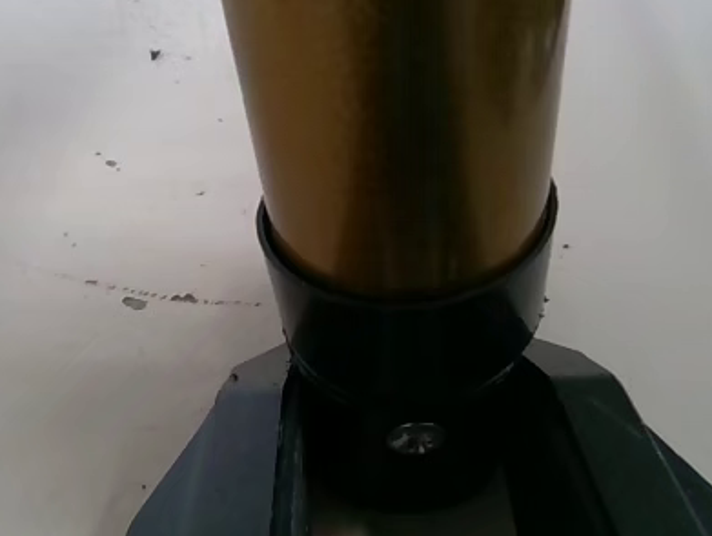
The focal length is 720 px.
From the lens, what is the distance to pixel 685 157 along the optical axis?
148mm

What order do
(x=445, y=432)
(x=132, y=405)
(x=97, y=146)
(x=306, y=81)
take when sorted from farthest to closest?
1. (x=97, y=146)
2. (x=132, y=405)
3. (x=445, y=432)
4. (x=306, y=81)

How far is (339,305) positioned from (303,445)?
0.021m

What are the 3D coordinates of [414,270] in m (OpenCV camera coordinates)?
(0.005, 0.000, 0.064)

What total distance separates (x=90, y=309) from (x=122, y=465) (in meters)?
0.030

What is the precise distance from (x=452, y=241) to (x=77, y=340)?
7.4cm

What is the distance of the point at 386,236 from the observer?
62 millimetres

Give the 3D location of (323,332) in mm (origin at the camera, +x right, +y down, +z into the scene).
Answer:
(-3, 6, 70)

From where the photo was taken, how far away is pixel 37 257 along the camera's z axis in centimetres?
12.5

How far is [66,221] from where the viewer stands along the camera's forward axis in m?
0.131

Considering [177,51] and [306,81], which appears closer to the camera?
[306,81]

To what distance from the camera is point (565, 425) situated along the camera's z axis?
71 mm

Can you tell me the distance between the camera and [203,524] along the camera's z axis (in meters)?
0.061

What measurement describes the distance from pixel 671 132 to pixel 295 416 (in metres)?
0.115

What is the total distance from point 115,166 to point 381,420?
0.089 meters

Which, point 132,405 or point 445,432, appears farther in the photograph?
point 132,405

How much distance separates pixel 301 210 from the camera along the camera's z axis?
0.063 m

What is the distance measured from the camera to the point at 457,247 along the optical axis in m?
0.063

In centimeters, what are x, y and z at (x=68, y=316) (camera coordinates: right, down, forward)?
(-4.7, 0.8, 11.6)

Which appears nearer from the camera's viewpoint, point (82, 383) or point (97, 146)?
point (82, 383)

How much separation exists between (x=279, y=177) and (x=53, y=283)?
74 millimetres

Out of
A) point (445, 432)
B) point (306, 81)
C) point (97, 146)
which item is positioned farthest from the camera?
point (97, 146)

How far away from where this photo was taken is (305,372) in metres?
0.078
